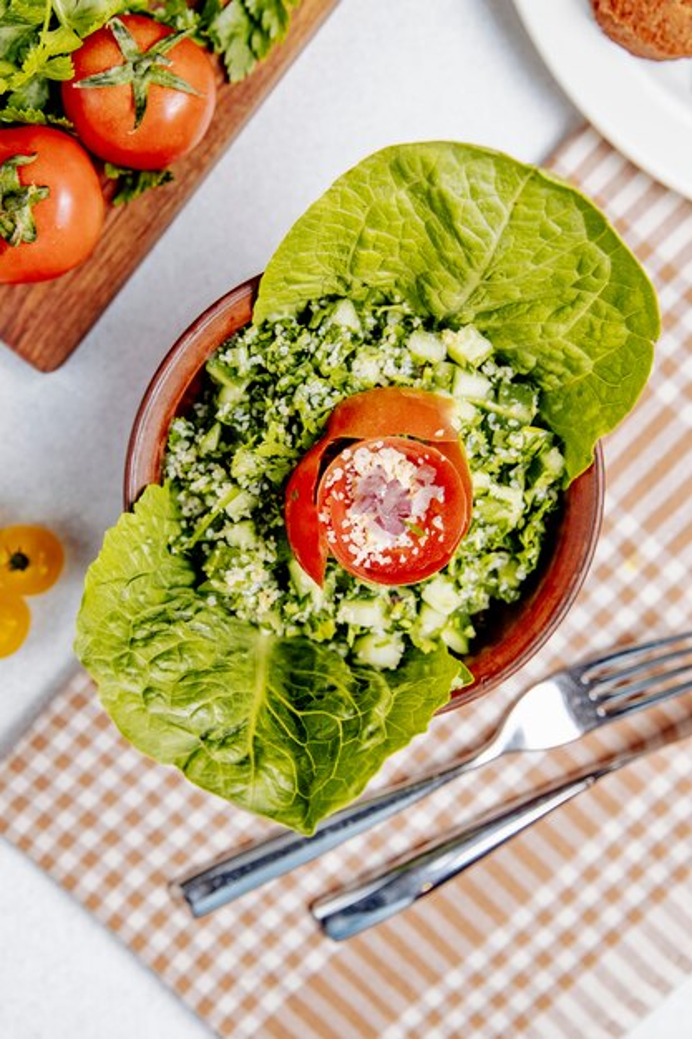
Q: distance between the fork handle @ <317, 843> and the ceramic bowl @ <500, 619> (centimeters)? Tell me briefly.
12.8 cm or so.
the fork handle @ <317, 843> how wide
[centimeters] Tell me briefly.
About 1.5 cm across.
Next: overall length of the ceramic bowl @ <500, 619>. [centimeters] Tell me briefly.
Best guess, 16.2 cm.
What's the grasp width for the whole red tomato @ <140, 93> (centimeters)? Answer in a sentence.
I'd estimate 5.5 cm.
